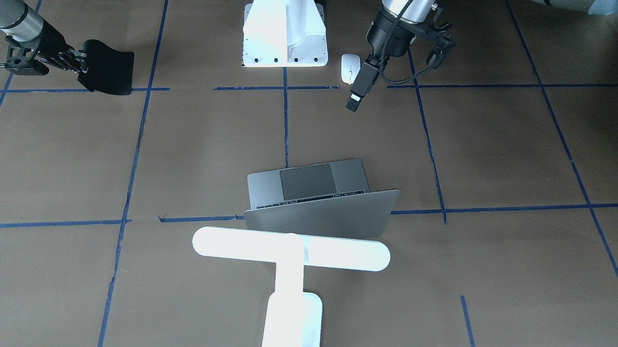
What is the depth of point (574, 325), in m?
0.760
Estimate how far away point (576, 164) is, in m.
0.931
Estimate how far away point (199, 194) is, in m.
0.850
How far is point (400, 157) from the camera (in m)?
0.919
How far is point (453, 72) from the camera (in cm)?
105.5
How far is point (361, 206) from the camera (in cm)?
66.8
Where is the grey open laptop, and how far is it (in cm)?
(338, 201), 64.1 cm
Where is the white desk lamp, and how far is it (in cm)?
(293, 319), 41.7 cm
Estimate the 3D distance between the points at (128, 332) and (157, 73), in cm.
71.1
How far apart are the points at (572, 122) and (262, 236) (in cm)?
103.8
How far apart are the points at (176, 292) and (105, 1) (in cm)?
100.3
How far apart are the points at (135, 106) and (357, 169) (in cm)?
65.2
